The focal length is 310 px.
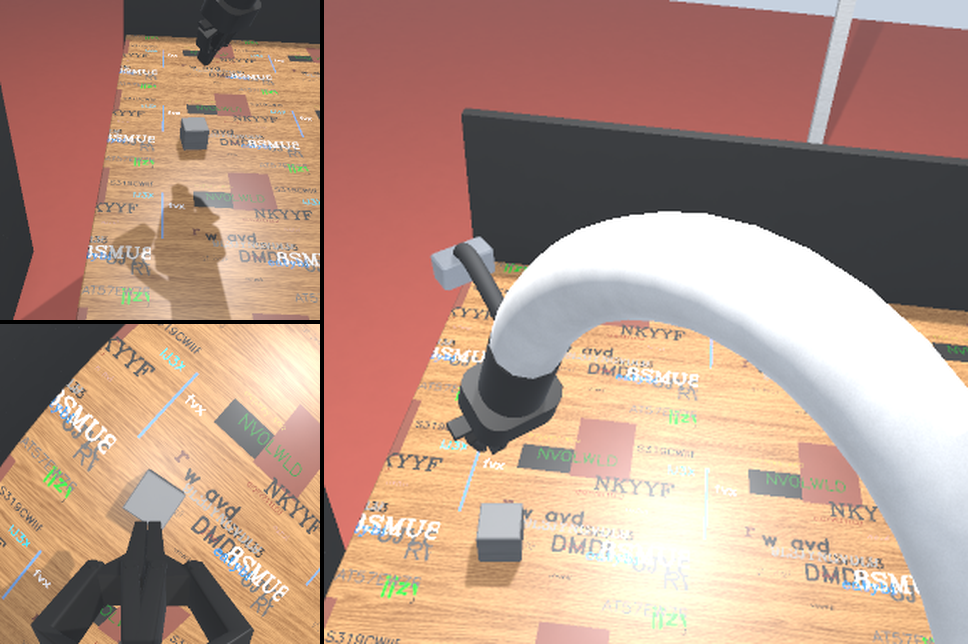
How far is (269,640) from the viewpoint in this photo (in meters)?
0.33

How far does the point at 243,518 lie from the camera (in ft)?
1.04

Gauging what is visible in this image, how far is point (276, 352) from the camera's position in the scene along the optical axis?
301 millimetres

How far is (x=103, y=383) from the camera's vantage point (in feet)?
1.00

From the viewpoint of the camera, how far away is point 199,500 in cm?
31.5

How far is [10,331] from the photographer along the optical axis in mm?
619

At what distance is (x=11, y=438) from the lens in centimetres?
108.2
